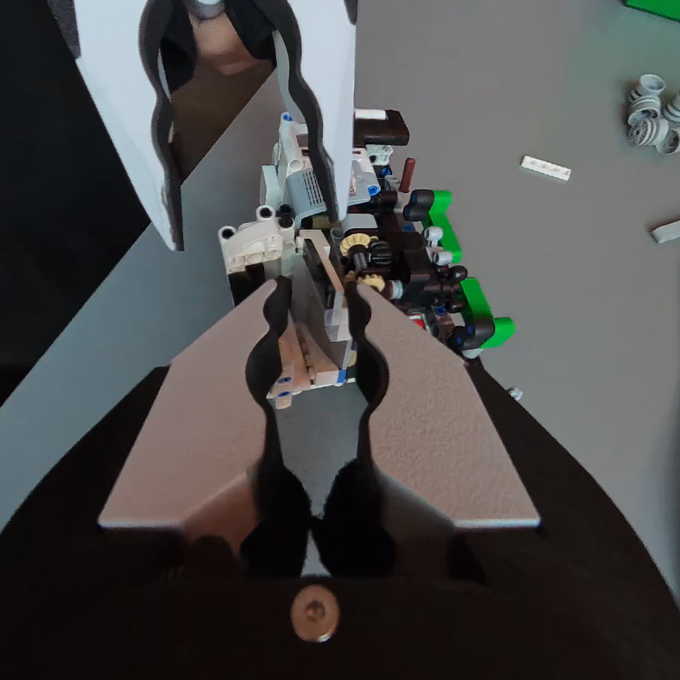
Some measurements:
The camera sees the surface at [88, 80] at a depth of 5.0 in.
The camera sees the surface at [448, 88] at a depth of 12.5 in.
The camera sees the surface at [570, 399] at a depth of 9.1 in.
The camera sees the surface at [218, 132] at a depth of 15.2 in.
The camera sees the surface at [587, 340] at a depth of 9.6 in.
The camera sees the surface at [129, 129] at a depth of 5.1 in.
